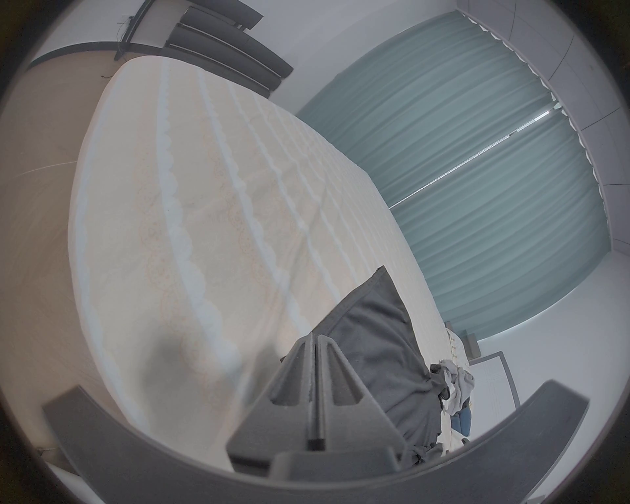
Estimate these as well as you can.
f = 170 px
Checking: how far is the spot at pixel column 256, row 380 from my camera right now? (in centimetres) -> Roughly 10.1 cm.
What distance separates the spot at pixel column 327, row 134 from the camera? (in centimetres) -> Its depth is about 167.5 cm.
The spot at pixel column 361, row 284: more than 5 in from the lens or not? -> Yes
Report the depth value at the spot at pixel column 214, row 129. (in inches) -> It's 6.8 in away.
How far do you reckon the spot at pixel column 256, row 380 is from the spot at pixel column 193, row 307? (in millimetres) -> About 68 mm.
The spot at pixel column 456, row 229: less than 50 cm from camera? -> No
